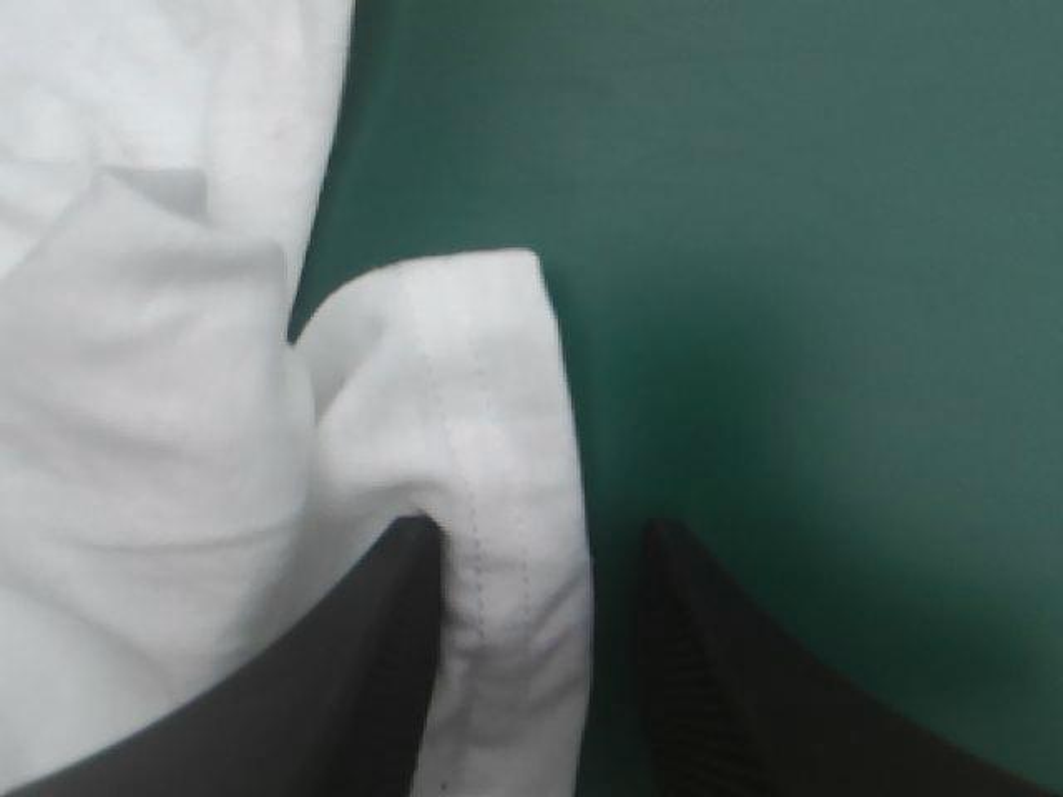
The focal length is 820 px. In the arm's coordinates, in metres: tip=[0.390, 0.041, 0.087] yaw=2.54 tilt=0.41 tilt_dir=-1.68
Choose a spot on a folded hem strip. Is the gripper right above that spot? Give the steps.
Folded hem strip: pixel (499, 430)
Spot straight below the gripper: (538, 575)
Offset right in the picture: about -0.004 m
Offset up in the picture: about 0.022 m
Picture right, in the arm's axes = (cos(yaw), sin(yaw)) = (cos(2.54), sin(2.54)) = (-0.824, 0.566)
Picture up, in the arm's axes = (-sin(yaw), cos(yaw)) = (-0.566, -0.824)
Move = offset right * picture right + offset up * picture up = -0.004 * (-0.824, 0.566) + 0.022 * (-0.566, -0.824) = (-0.009, -0.020) m
Goal = tip + move = (0.390, 0.041) + (-0.009, -0.020) = (0.381, 0.021) m
Distance to move = sqrt((-0.009)^2 + (-0.020)^2) = 0.022 m
Lined up (within 0.02 m)? 0.022 >= 0.02, so no
